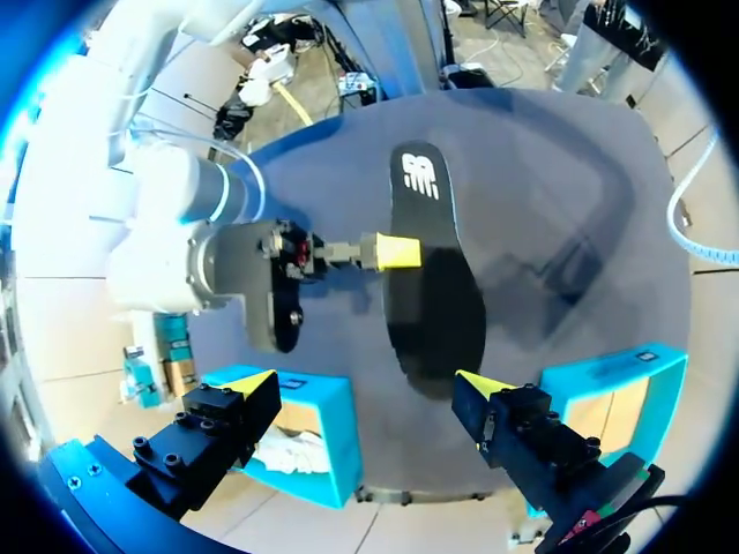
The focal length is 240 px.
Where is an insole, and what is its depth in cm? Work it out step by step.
Pixel: (434, 306)
Opposite edges: (385, 277), (467, 263)
Size in pixels = √((467 − 385)² + (277 − 263)²) = 83 px
Physical size ≈ 7.2 cm
Depth = focal length × physical size ÷ size in pixels = 240 × 7.2 ÷ 83 = 20.8 cm
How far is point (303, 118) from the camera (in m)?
1.499
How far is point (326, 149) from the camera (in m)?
0.533
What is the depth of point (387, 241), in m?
0.189
